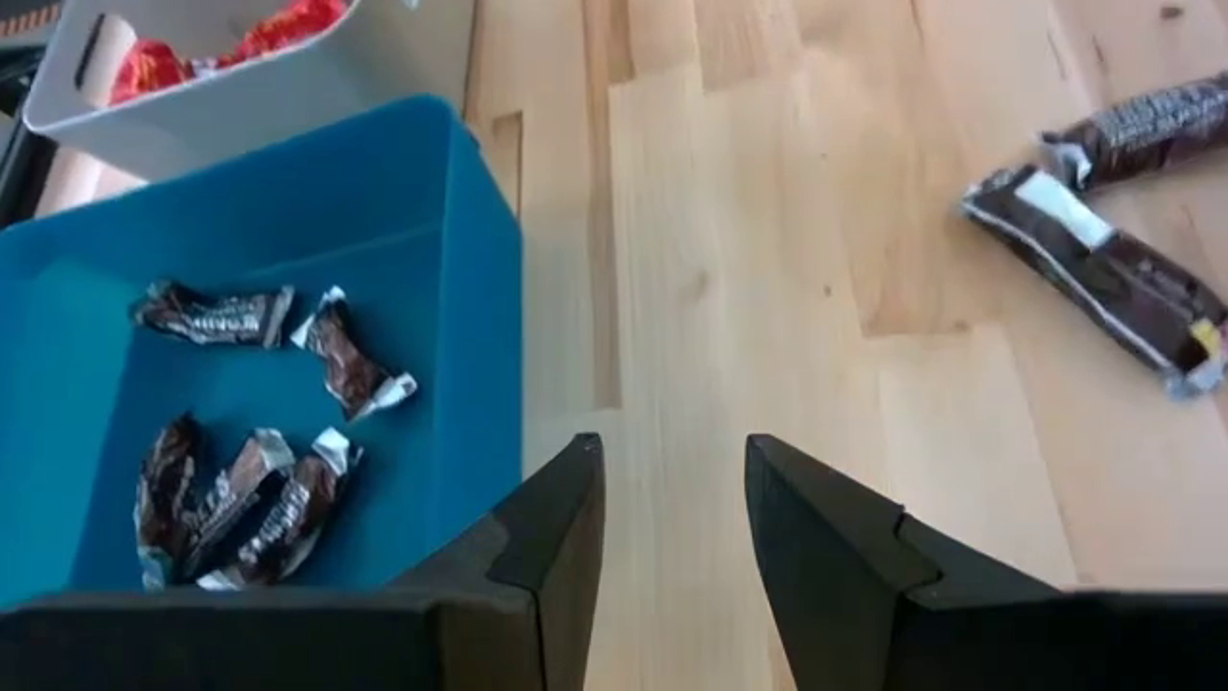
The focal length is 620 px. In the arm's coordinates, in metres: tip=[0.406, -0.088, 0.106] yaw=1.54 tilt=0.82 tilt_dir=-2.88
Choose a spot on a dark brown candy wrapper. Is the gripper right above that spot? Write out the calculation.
Dark brown candy wrapper: at (1140, 296)
Spot straight below the gripper: (747, 539)
Gap right in the picture ~ 0.122 m
Gap up in the picture ~ 0.062 m
Picture right, in the arm's axes = (cos(yaw), sin(yaw)) = (cos(1.54), sin(1.54)) = (0.031, 1.000)
Picture up, in the arm's axes = (-sin(yaw), cos(yaw)) = (-1.000, 0.031)
Move = gap right * picture right + gap up * picture up = 0.122 * (0.031, 1.000) + 0.062 * (-1.000, 0.031) = (-0.058, 0.124) m
Goal = tip + move = (0.406, -0.088) + (-0.058, 0.124) = (0.348, 0.036) m
Length of the move = sqrt((-0.058)**2 + 0.124**2) = 0.137 m
Lined up (within 0.02 m)? 0.137 >= 0.02, so no
